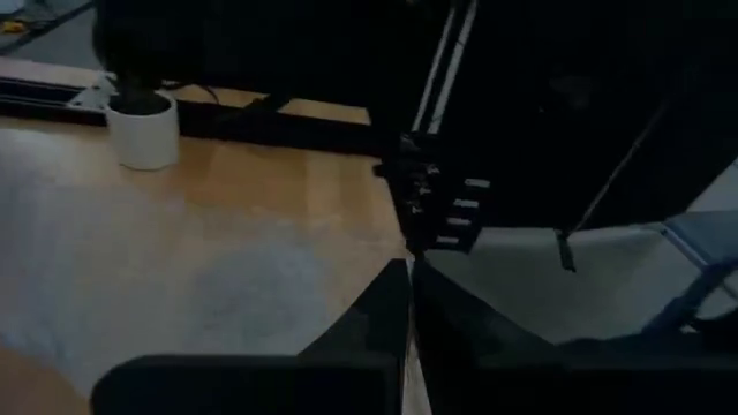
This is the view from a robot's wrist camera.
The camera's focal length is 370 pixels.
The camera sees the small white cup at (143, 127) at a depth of 0.429 metres.
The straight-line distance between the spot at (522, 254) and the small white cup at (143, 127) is 1.532 metres.
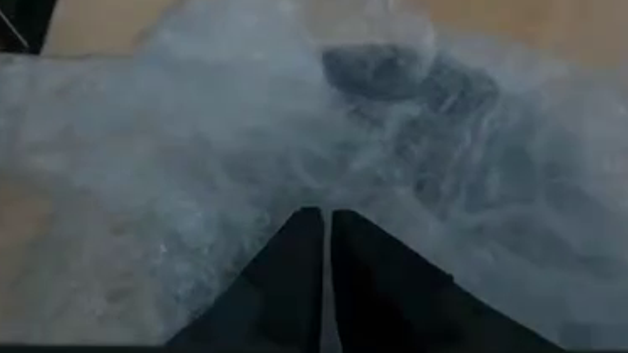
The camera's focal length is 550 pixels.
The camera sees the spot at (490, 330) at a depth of 0.064 metres.
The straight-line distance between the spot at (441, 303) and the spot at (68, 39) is 0.189 metres.
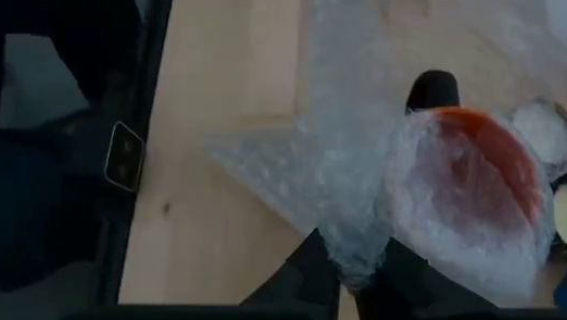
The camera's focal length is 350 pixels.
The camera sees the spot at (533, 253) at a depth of 0.163 metres.
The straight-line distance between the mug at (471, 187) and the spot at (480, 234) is 0.029 metres.
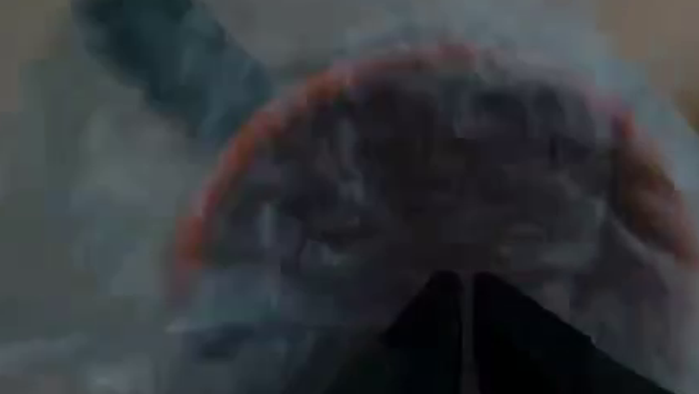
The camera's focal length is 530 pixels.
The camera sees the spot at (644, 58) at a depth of 0.188 metres.
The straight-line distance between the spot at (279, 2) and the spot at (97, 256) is 0.108 metres.
